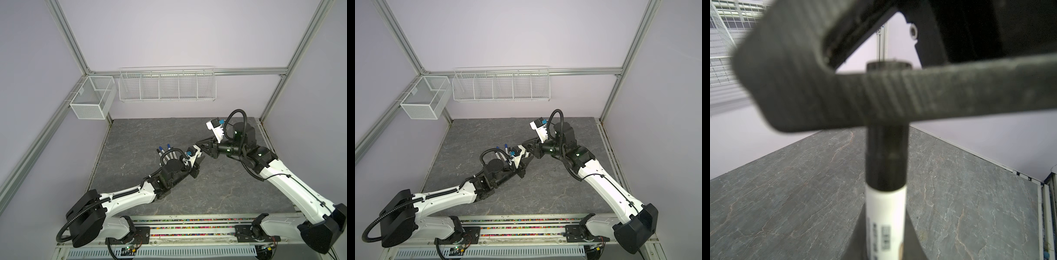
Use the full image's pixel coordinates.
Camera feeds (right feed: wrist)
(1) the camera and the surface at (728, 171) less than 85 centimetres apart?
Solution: Yes.
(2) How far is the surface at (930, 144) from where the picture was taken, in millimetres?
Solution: 578 millimetres.
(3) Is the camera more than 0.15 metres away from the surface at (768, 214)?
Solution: Yes.
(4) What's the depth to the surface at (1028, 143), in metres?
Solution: 0.484 metres.
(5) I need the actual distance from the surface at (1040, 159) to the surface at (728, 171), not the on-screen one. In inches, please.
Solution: 38.3 inches.
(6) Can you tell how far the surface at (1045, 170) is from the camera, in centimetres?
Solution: 48.1 centimetres.
